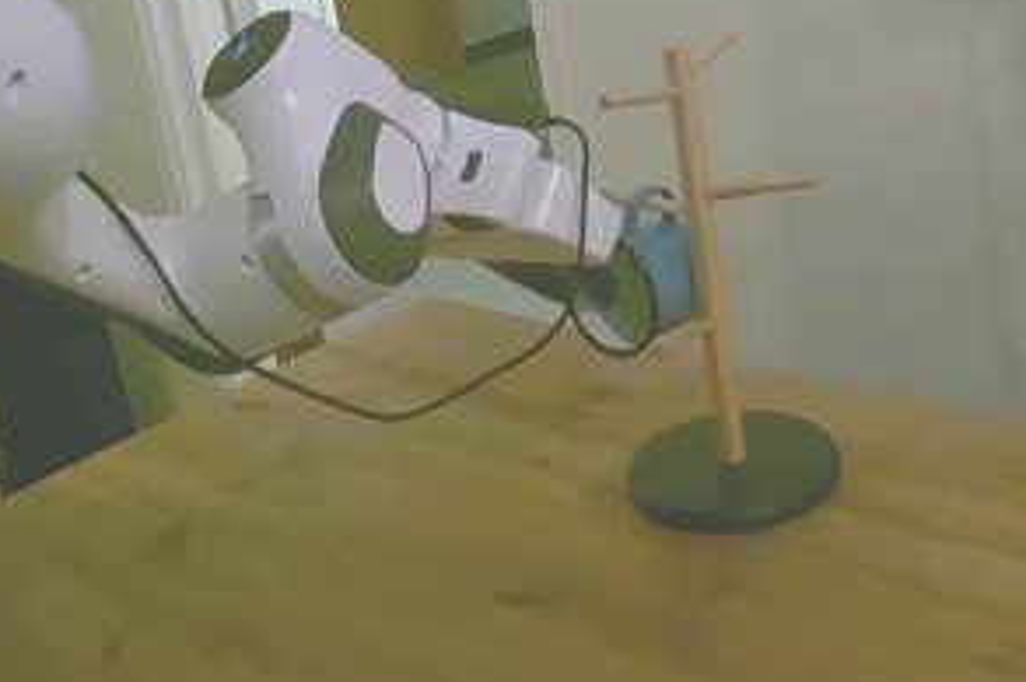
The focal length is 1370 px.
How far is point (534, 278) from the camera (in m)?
1.007
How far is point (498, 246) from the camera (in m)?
0.924
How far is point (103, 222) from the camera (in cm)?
72.8
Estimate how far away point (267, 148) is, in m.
0.754
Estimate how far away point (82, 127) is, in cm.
59.6
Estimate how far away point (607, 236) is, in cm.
88.5
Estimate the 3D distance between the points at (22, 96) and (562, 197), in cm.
36.5
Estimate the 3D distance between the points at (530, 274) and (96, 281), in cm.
35.5
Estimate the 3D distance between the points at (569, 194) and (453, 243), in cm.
12.4
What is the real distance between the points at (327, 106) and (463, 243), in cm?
20.0
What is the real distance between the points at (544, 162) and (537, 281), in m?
0.172
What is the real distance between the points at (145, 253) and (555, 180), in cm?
24.7
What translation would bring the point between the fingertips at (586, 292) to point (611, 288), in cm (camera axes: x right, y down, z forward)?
1.9, -0.5, -2.3
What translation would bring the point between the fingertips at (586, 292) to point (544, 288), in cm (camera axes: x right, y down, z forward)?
-3.1, -0.3, -0.6
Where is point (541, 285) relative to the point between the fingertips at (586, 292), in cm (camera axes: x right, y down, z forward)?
-3.3, -0.6, -0.8
